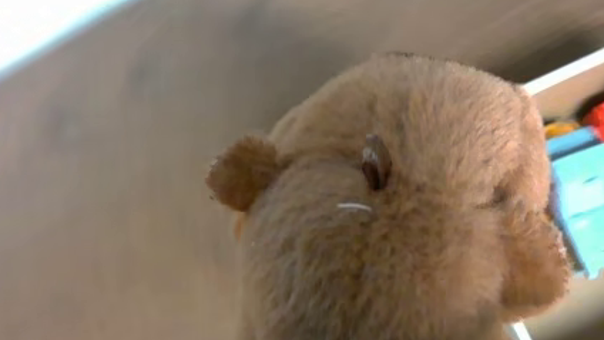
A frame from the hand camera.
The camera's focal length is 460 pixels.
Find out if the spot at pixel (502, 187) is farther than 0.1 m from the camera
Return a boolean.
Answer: false
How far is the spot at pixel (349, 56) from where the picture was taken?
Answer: 0.396 m
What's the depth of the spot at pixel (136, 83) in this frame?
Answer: 0.440 m
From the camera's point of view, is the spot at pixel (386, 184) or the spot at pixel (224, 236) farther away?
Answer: the spot at pixel (224, 236)
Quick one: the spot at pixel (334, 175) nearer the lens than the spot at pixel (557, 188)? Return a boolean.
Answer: true
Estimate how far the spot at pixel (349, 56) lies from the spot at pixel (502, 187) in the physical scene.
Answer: 0.335 m
